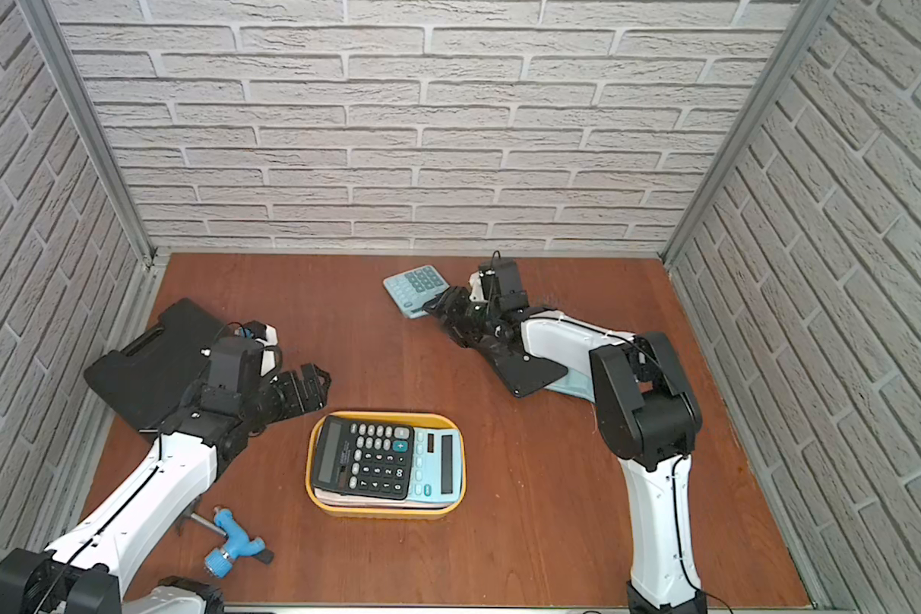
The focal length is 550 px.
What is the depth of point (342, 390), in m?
1.015
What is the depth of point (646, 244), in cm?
125.4
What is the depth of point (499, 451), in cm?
94.1
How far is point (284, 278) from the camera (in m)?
1.185
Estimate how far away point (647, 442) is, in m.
0.590
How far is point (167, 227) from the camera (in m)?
1.223
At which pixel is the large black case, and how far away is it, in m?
(141, 378), 0.965 m
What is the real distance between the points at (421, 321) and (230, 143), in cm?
50.5
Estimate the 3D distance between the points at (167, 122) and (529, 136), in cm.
67.8
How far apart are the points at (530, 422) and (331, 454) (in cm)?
36.7
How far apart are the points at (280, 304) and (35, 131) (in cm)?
51.0
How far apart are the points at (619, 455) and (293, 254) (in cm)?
82.5
